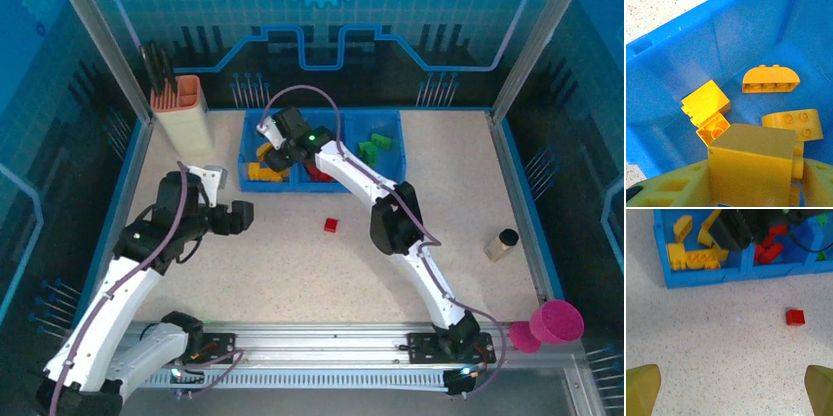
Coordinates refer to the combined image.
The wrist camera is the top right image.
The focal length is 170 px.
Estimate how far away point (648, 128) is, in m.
0.16
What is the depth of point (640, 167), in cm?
13.2
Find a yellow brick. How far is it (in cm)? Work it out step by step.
Position in the image: (751, 157)
Opposite edges: (708, 162), (792, 172)
Span in pixels = √((792 - 708)² + (172 - 162)²) = 85 px
Actual span ≈ 3.8 cm
Depth = focal length × actual span / span in pixels = 170 × 3.8 / 85 = 7.6 cm
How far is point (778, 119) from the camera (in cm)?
16.8
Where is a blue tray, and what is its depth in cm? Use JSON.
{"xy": [746, 34], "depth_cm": 16.1}
